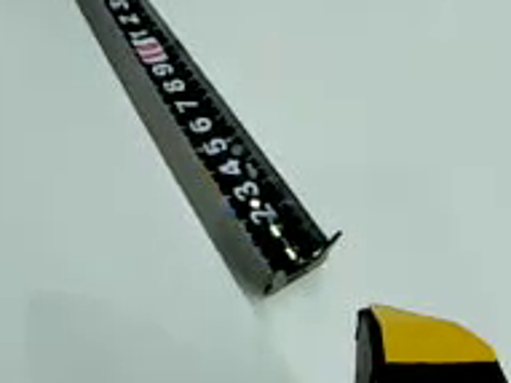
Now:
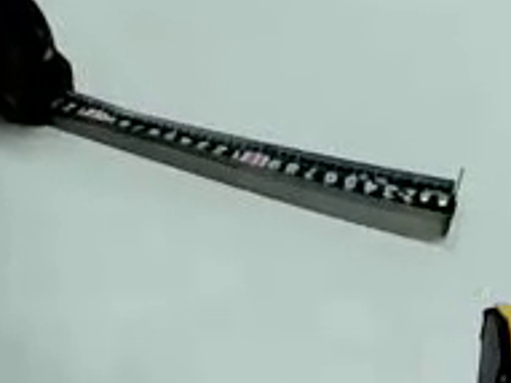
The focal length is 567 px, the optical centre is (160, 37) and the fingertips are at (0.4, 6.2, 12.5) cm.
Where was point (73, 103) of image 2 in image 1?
out of view
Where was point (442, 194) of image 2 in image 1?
[299, 243]
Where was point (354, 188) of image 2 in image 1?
[214, 156]
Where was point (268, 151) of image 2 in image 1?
[172, 51]
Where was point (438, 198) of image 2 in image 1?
[291, 245]
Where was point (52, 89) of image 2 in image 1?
out of view
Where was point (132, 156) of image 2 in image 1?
out of view
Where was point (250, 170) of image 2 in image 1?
[135, 59]
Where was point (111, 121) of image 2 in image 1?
out of view
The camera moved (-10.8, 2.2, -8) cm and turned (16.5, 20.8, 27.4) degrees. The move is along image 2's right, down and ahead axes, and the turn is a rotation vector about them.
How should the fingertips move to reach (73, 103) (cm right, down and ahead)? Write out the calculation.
In image 1: out of view, so can't triangulate
Estimated depth ~ 33.9 cm
Right of the camera = (x - centre x) * depth / focal length = (73 - 160) * 33.9 / 567 = -5.2 cm
Down from the camera = (y - centre y) * depth / focal length = (103 - 37) * 33.9 / 567 = 3.9 cm
Offset = (right, down, depth) - fingertips = (-5.2, 3.9, 33.9) - (0.4, 6.2, 12.5) = (-5.6, -2.3, 21.4) cm
Between the fingers? no
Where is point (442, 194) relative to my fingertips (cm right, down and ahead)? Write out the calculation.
In image 1: (299, 243)
Lens distortion: too large to triangulate
Estimated depth ~ 23.0 cm
Right of the camera ~ 12.9 cm
Down from the camera ~ 7.2 cm
Offset = (right, down, depth) - fingertips = (12.9, 7.2, 23.0) - (0.4, 6.2, 12.5) = (12.5, 1.0, 10.5) cm
Between the fingers? no
